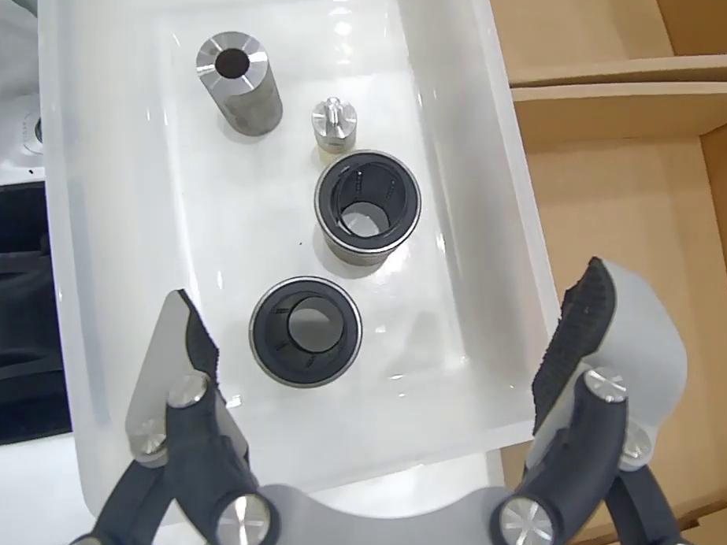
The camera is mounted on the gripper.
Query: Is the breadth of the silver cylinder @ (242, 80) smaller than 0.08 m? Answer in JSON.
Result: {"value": true}
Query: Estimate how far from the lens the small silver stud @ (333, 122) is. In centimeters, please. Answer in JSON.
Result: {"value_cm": 20.2}
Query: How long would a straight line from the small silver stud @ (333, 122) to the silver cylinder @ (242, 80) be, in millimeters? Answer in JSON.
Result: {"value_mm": 53}
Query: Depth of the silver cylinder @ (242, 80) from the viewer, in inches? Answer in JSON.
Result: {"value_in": 7.8}
